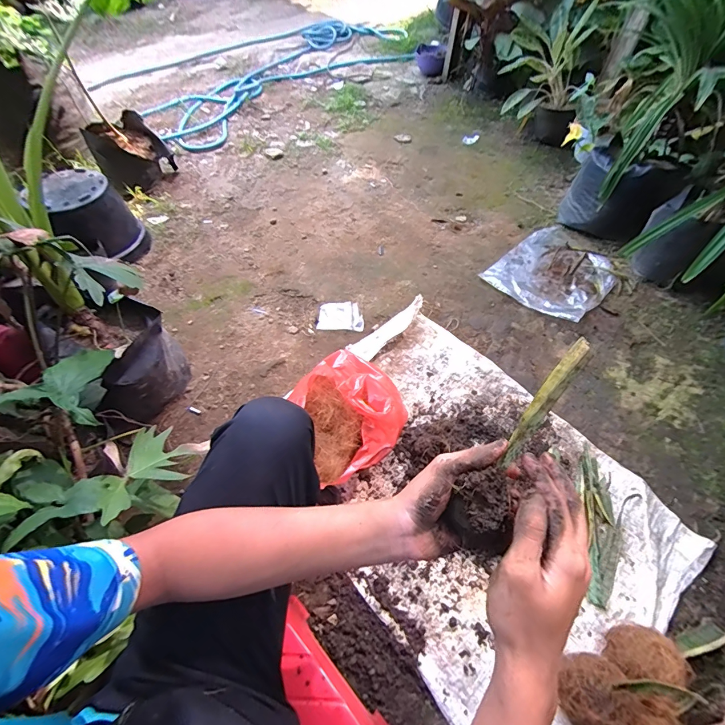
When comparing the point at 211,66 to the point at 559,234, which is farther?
the point at 211,66

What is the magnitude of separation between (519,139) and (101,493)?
2056mm

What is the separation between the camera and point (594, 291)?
1205 millimetres

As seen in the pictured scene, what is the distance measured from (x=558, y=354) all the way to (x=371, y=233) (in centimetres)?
76.9

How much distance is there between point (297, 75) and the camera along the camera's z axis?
6.860ft

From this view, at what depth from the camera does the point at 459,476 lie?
1.093ft

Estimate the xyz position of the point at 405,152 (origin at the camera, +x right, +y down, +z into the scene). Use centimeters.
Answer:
(19.3, -93.9, 170.3)

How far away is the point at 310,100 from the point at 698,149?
65.08 inches

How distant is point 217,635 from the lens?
43.5cm

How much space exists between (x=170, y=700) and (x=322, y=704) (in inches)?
10.08

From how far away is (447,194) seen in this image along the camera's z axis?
5.035 ft

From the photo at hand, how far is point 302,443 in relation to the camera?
44.9cm

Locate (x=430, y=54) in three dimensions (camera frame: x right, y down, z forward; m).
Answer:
(0.361, -1.642, 2.028)

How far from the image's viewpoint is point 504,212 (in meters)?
1.447

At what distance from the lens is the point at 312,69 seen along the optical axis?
2.124 metres

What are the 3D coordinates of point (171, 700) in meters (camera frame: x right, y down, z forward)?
(-0.186, 0.329, 0.370)

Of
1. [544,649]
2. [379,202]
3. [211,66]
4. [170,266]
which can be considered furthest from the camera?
[211,66]

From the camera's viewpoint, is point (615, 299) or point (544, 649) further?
point (615, 299)

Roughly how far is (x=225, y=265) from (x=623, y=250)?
1277 millimetres

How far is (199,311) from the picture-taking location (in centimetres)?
118.1

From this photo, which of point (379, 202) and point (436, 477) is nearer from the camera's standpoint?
point (436, 477)

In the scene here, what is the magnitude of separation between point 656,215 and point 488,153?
80.0cm

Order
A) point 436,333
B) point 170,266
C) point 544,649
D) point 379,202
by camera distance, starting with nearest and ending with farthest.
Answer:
1. point 544,649
2. point 436,333
3. point 170,266
4. point 379,202
